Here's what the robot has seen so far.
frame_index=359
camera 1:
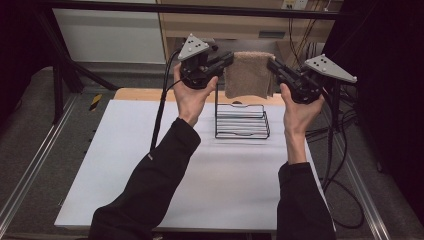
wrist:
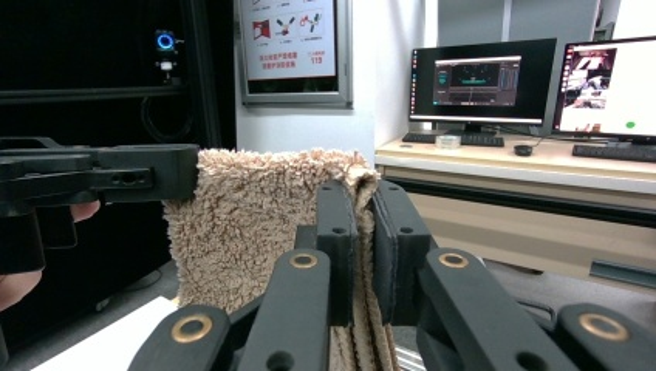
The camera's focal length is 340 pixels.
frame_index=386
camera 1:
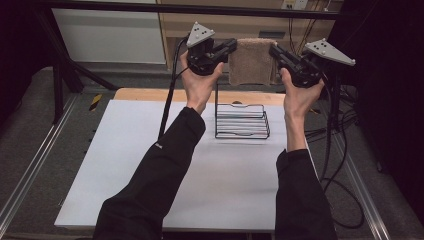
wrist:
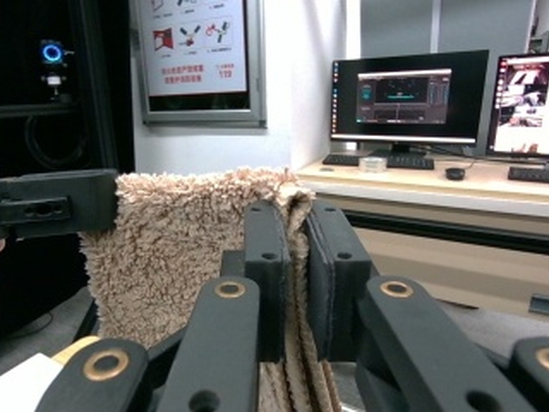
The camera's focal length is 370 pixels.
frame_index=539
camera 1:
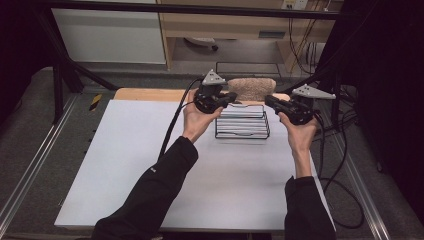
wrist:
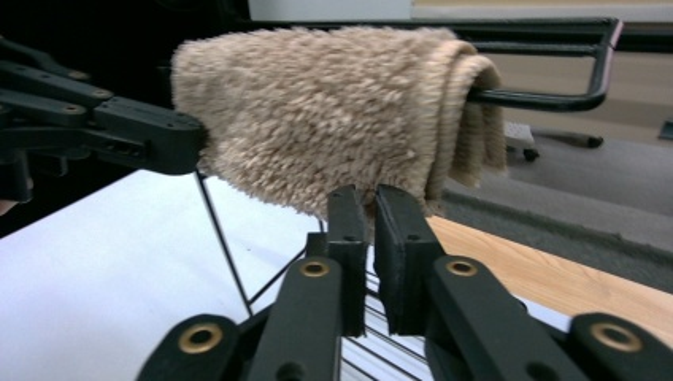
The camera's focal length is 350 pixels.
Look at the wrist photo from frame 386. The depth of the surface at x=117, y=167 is 1.5 m.
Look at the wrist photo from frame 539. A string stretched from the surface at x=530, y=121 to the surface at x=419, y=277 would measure 1.4 m.
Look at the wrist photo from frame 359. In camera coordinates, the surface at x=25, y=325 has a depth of 1.3 m.
